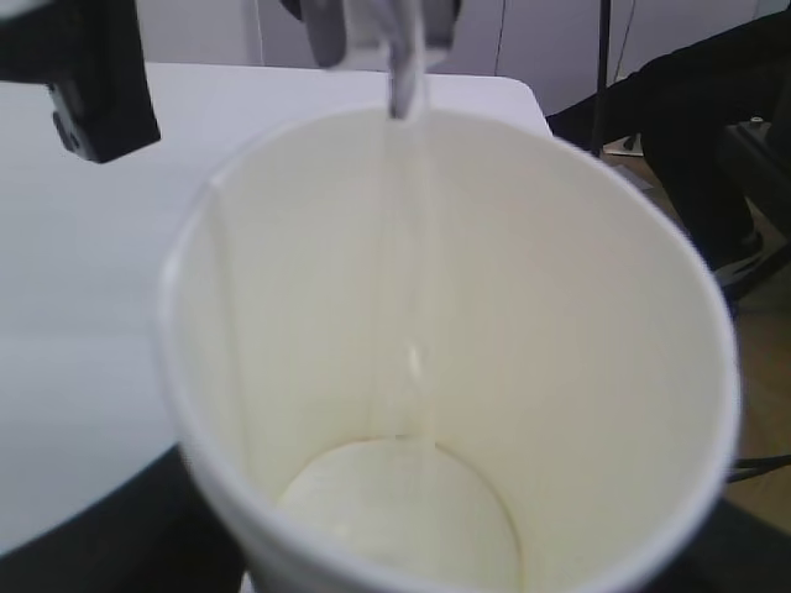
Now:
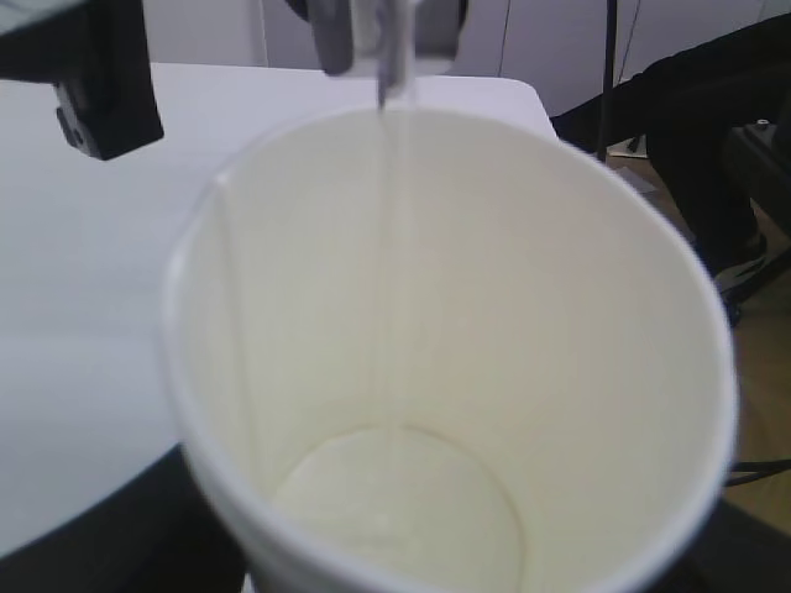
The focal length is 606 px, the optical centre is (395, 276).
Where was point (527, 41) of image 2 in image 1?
[523, 40]
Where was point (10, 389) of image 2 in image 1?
[8, 391]
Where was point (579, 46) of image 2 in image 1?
[574, 44]
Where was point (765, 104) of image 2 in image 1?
[760, 101]
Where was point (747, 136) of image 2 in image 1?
[741, 133]
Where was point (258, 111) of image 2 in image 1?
[254, 112]
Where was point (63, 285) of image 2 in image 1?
[60, 287]
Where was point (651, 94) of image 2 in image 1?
[647, 92]
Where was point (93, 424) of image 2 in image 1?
[91, 425]
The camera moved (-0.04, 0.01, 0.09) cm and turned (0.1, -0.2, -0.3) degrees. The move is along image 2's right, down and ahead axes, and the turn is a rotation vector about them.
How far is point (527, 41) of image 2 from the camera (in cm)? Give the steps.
Same point in image 1: (523, 40)
Lens distortion: small
With the camera's turn undone = (523, 40) rotated by (-0.1, 0.2, 0.3) degrees = (526, 42)
Shift in x = 526 − 527 = -1 px, too small to triangulate
Depth by eye ≈ 193.4 cm
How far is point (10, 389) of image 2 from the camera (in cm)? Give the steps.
Same point in image 1: (8, 391)
Lens distortion: small
With the camera's turn undone = (8, 391) rotated by (-0.1, 0.2, 0.3) degrees = (10, 390)
Shift in y = 390 − 389 = 1 px, too small to triangulate
Depth by eye ≈ 23.8 cm
